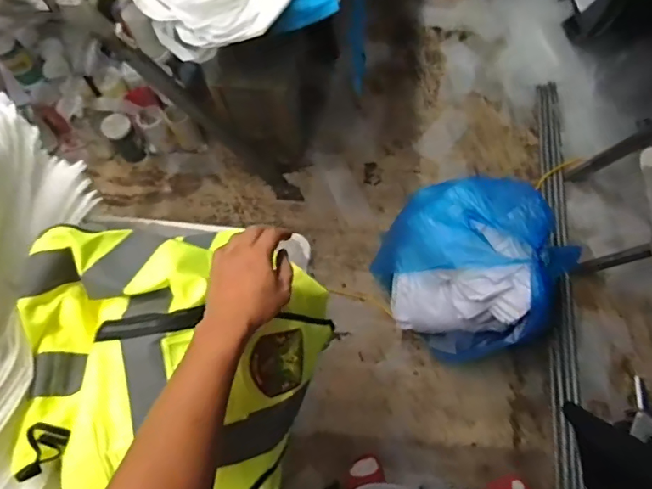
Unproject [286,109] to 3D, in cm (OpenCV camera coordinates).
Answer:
(-13.0, -44.8, 159.5)

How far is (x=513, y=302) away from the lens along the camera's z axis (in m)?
1.244

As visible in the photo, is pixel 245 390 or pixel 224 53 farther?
pixel 224 53

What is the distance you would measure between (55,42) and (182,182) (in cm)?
73.6

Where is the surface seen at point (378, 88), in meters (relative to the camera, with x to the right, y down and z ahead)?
(0.201, -0.596, 1.824)

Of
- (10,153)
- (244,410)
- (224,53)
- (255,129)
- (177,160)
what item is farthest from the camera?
(177,160)

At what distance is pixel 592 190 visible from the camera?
1.718 m

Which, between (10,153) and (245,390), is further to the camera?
(10,153)

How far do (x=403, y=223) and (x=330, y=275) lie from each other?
1.184ft

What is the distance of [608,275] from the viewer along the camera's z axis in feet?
5.338

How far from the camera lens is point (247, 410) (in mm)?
559

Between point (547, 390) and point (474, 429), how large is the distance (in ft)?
0.920

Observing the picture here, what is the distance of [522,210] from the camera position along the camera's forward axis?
1.267 metres

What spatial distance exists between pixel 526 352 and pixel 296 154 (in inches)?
40.71

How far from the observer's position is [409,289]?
4.707 ft

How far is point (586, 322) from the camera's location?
62.11 inches

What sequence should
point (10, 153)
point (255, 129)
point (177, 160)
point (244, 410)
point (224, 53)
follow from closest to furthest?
point (244, 410), point (10, 153), point (224, 53), point (255, 129), point (177, 160)

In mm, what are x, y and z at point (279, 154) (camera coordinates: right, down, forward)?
(-163, -317, 1698)

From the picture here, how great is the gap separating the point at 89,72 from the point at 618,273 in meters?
2.028

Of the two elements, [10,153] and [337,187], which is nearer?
[10,153]

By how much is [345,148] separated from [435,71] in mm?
524

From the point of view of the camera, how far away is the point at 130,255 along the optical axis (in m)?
0.619

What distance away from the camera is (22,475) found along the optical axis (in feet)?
1.649
